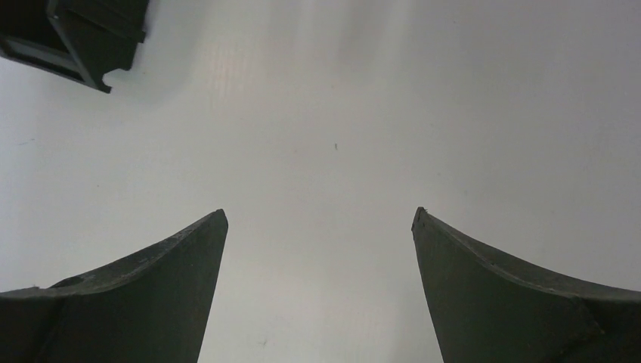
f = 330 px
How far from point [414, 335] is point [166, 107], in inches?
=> About 10.6 inches.
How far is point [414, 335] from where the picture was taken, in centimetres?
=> About 23.3 centimetres.
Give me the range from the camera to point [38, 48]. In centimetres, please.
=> About 26.0 centimetres.
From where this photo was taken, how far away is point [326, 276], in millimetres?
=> About 247 millimetres.
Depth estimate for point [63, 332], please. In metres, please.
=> About 0.055 metres.
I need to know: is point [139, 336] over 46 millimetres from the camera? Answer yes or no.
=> Yes.
